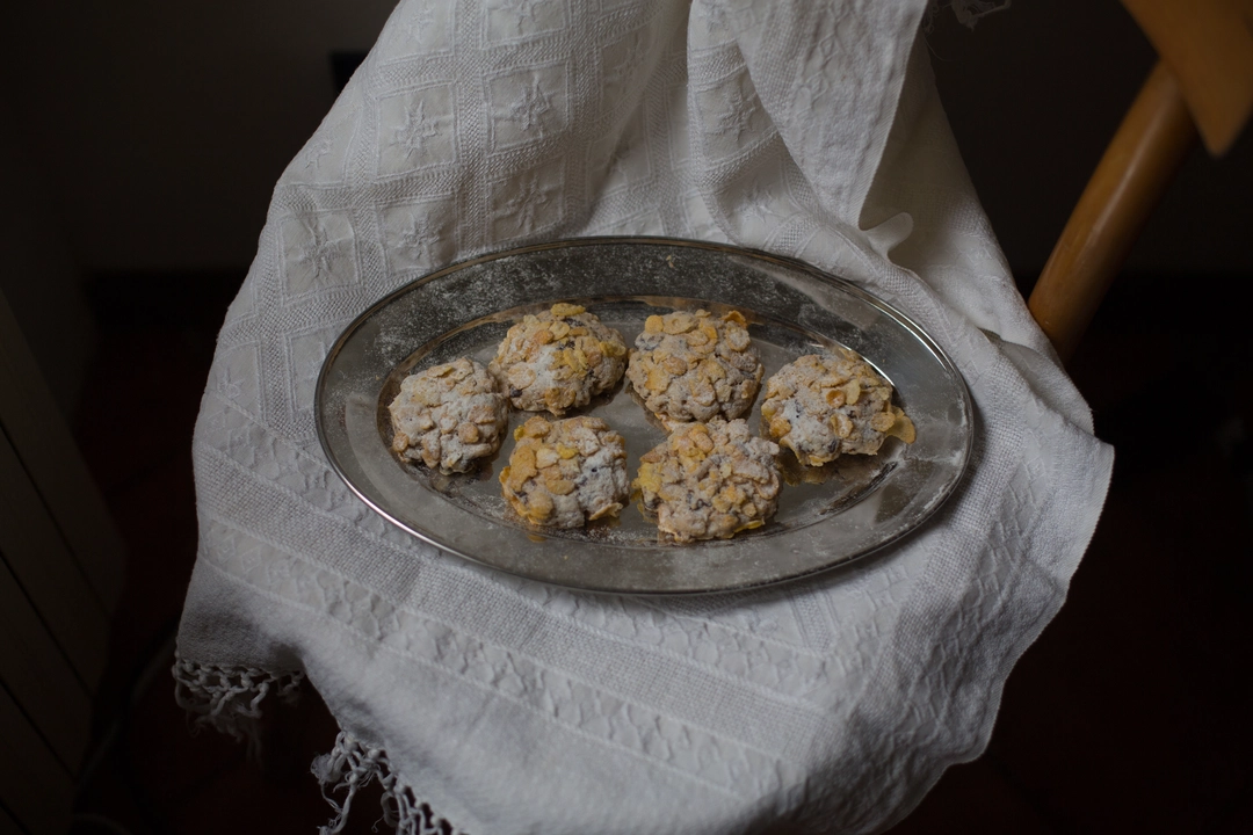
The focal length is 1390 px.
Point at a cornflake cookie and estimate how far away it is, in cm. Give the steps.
Position in the image: (831, 408)
Edge pixels: (765, 400), (909, 419)
Size in pixels = √((909 − 765)² + (419 − 400)²) = 145 px
Actual size ≈ 6.5 cm
Distance from the camera = focal length × actual size / size in pixels = 1390 × 6.5 / 145 = 62.3 cm
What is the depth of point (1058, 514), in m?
0.60
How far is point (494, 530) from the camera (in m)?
0.58
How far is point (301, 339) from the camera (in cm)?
64.9
